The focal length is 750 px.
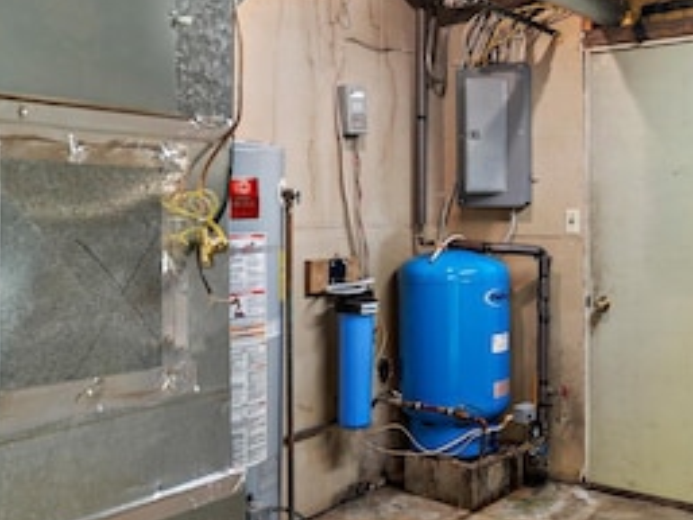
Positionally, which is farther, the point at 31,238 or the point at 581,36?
the point at 581,36

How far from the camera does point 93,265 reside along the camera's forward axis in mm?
1339

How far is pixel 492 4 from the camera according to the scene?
361 centimetres

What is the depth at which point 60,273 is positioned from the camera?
130 cm

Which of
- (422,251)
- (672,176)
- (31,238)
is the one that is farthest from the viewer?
(422,251)

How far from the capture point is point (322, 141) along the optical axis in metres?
3.61

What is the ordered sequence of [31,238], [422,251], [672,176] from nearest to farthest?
[31,238], [672,176], [422,251]

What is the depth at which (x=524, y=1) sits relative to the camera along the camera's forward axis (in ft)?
12.6

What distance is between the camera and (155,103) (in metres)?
1.40

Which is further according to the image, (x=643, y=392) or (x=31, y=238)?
(x=643, y=392)

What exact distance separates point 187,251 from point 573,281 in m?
2.81

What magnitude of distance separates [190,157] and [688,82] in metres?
2.81

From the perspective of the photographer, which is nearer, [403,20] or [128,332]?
[128,332]

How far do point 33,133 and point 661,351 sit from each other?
3.15 meters

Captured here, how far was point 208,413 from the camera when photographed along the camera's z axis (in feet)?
5.02

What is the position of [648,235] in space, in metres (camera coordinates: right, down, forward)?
(1.51, -0.12, 3.57)

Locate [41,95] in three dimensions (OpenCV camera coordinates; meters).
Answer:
(-0.47, -0.27, 1.25)

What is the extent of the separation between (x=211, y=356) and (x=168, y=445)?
18cm

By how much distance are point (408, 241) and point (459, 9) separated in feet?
4.27

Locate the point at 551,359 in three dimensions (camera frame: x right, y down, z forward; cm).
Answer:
(112, 53, 395)

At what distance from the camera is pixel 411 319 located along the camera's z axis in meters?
3.81

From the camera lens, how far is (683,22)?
133 inches

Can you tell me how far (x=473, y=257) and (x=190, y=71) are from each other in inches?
98.7
